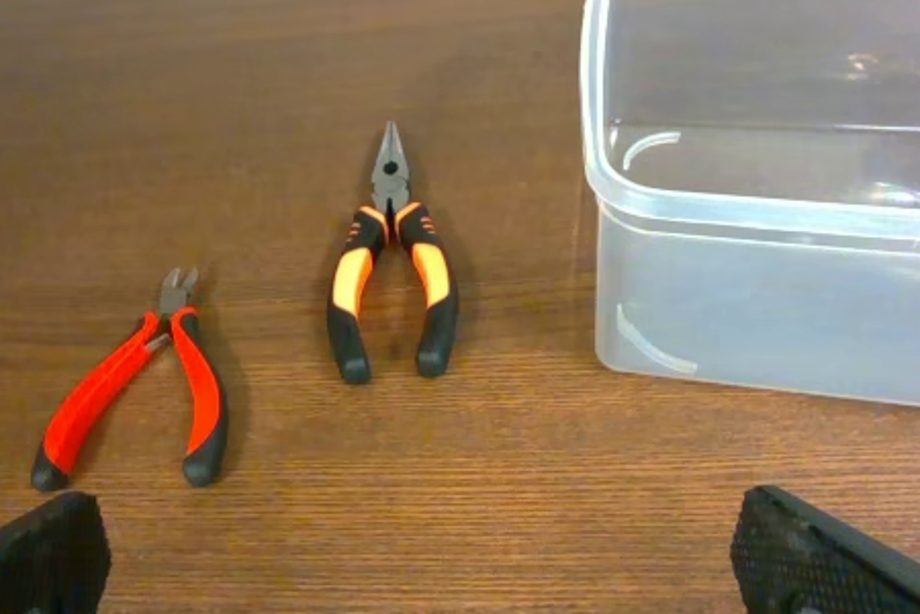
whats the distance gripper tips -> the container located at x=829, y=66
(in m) 0.330 m
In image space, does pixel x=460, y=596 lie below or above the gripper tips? below
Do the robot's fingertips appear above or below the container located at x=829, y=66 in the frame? below
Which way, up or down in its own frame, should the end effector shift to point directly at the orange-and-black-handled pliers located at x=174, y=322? down
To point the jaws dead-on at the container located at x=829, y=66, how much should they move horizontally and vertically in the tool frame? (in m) 0.196 m to the right and 0.029 m up
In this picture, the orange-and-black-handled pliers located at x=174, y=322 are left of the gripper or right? left
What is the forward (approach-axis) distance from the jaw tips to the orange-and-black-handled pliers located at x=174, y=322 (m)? 0.175 m
